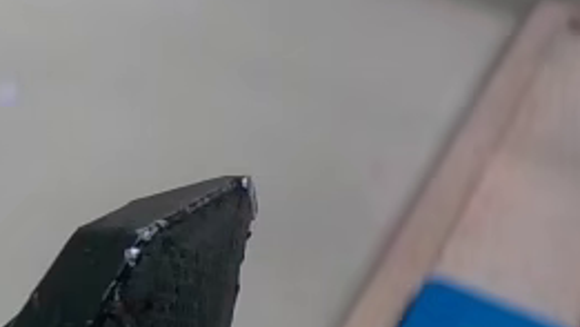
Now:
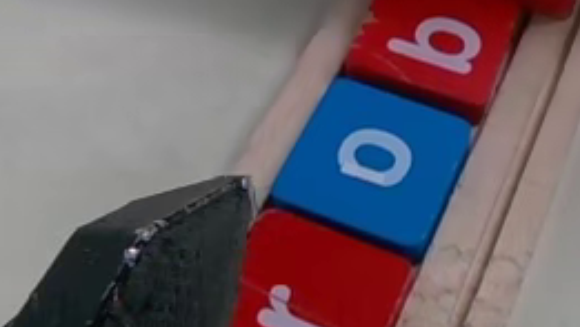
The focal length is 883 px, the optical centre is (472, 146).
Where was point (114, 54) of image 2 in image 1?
hidden
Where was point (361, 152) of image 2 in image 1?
out of view
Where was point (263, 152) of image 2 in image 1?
out of view
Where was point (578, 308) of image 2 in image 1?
out of view
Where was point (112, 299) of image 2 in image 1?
on the gripper
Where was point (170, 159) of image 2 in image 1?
out of view
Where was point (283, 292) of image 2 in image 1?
out of view
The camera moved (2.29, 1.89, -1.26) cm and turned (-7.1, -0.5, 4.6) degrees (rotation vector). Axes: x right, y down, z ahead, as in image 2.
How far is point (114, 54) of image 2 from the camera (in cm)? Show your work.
Match in image 1: hidden, so can't triangulate
Depth by eye ≈ 19.0 cm
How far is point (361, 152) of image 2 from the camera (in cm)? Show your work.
Match in image 1: out of view, so can't triangulate
Depth by eye ≈ 17.3 cm
